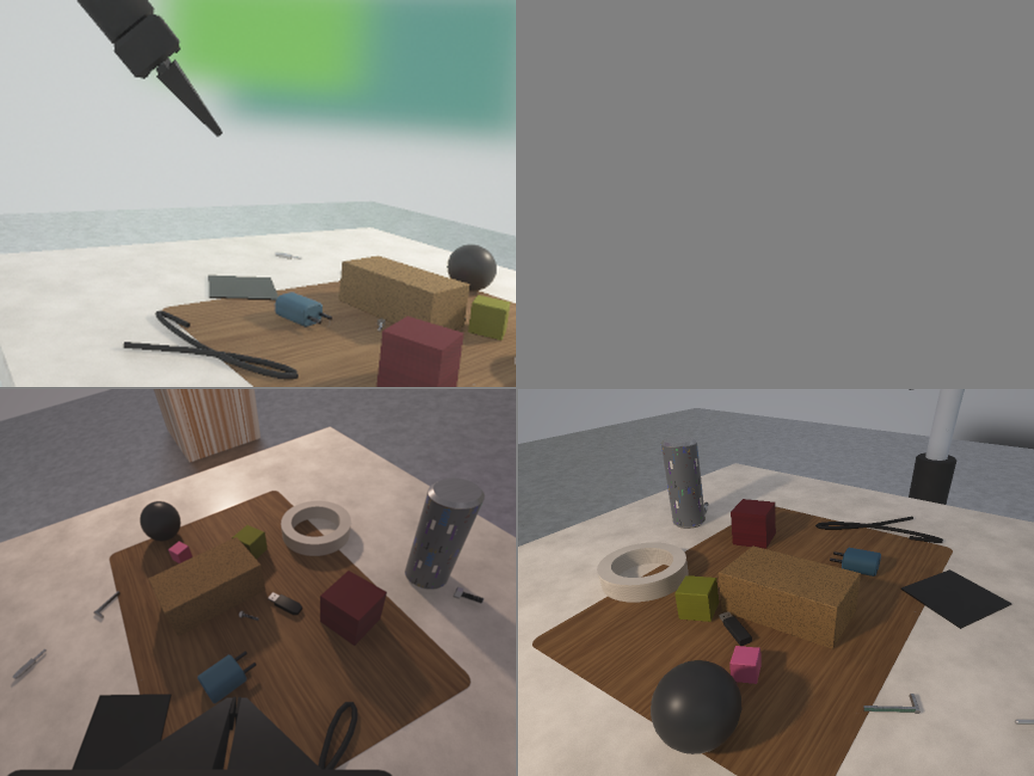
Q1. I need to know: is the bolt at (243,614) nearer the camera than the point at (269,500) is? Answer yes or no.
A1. Yes.

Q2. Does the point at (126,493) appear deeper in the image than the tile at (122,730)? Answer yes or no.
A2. Yes.

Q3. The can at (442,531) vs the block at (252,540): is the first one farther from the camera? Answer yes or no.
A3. No.

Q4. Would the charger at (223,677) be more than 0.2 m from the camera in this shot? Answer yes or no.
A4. Yes.

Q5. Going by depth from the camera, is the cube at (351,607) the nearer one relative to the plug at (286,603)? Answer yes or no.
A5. Yes.

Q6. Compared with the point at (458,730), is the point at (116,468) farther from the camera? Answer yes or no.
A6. Yes.

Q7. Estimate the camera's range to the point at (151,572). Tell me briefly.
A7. 0.517 m or so.

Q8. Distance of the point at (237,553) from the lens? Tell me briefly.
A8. Maybe 0.441 m.

